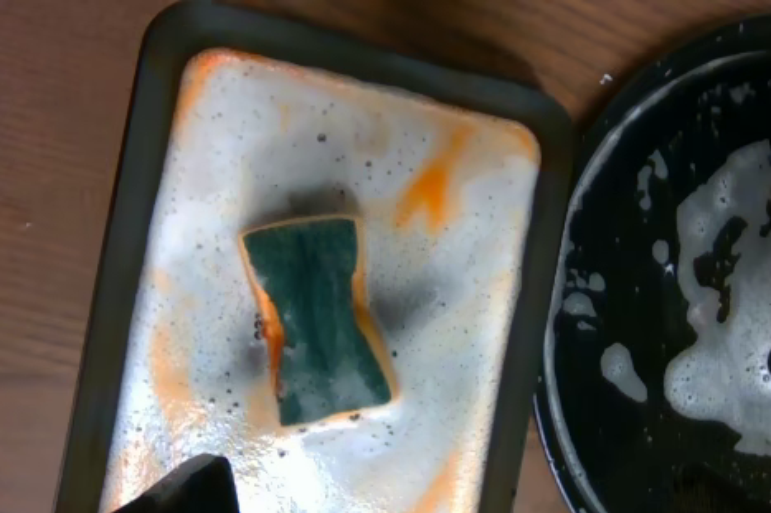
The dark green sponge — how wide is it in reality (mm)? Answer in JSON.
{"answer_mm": 48}
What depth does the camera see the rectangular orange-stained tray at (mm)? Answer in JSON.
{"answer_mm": 243}
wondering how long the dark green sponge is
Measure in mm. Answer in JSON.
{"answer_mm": 87}
